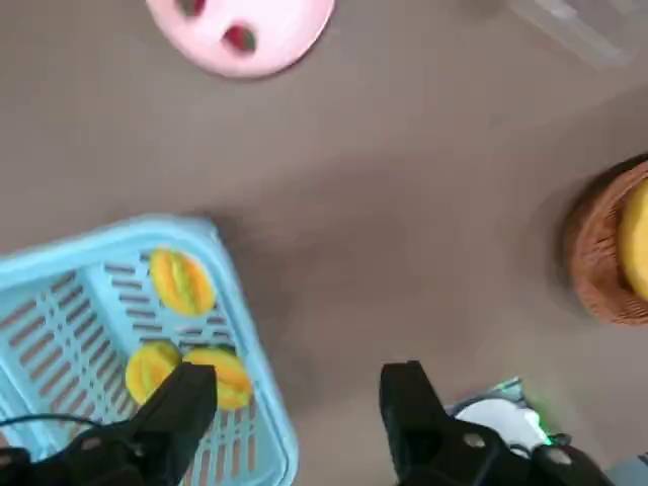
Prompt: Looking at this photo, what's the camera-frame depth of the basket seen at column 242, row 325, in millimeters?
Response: 346mm.

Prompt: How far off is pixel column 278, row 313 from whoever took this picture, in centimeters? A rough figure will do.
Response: 54cm.

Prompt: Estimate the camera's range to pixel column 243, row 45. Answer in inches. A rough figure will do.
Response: 17in.

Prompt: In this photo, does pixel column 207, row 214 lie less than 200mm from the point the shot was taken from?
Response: Nope.

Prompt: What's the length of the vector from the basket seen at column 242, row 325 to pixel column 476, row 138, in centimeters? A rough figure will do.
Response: 38cm.

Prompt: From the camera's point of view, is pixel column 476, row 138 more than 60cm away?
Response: Nope.

